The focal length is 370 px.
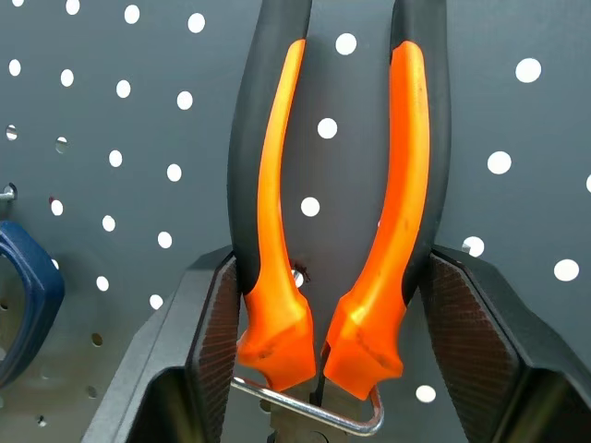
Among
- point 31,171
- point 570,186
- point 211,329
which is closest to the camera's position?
point 211,329

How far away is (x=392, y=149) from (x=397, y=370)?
54 millimetres

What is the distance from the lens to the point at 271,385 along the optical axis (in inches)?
3.65

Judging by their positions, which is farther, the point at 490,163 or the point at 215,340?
the point at 490,163

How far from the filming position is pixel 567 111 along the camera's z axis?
0.10m

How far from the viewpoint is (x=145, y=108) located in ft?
0.43

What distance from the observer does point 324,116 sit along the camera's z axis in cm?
11.2

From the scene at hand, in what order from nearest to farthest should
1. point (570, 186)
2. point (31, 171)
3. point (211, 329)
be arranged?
point (211, 329), point (570, 186), point (31, 171)

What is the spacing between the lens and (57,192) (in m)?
0.14

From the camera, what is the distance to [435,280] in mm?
85

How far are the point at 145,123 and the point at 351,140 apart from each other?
2.92 inches

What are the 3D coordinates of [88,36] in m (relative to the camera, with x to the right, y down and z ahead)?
(-0.076, -0.069, 0.134)

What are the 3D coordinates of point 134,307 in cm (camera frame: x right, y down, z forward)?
(-6.1, 3.4, 14.0)

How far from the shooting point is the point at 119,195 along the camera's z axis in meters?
0.14

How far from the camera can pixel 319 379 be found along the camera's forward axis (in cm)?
10.5

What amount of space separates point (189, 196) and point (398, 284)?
0.08 meters

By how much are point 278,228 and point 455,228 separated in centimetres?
5.5

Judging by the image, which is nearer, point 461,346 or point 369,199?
point 461,346

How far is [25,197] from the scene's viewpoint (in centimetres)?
14.8

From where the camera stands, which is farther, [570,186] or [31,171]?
[31,171]

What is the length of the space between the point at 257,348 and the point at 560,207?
90mm

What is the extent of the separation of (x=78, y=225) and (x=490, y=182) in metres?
0.15

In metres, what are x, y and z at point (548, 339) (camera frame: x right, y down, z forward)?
(0.044, 0.020, 0.062)
